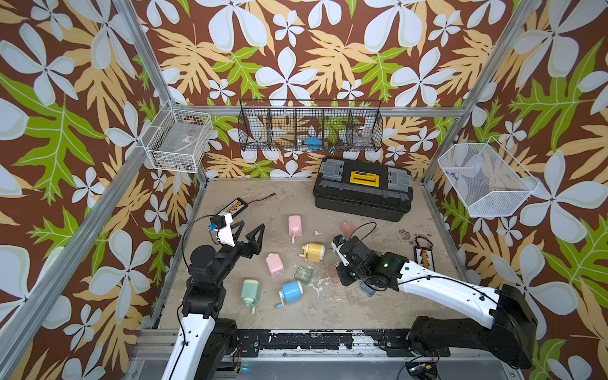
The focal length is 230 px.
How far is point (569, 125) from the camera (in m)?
0.576
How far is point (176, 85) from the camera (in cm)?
88.8
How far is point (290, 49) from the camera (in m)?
0.787
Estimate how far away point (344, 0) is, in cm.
69.1
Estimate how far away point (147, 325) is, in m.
0.830
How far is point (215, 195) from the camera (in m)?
1.179
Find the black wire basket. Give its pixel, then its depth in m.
(316, 126), 1.002 m
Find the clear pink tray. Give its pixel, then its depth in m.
(347, 227), 1.041 m
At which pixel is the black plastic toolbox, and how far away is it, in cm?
(375, 189), 95.1 cm
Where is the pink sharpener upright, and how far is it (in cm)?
(294, 221), 97.2 cm
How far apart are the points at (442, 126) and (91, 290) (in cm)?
135.6
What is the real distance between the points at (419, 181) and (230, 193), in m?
1.004
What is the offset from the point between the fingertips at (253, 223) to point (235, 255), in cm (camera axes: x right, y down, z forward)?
-3.2, 8.0, -8.4
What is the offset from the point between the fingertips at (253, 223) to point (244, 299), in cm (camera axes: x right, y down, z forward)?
-4.6, 26.6, 7.5
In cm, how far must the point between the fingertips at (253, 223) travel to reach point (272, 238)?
31.4
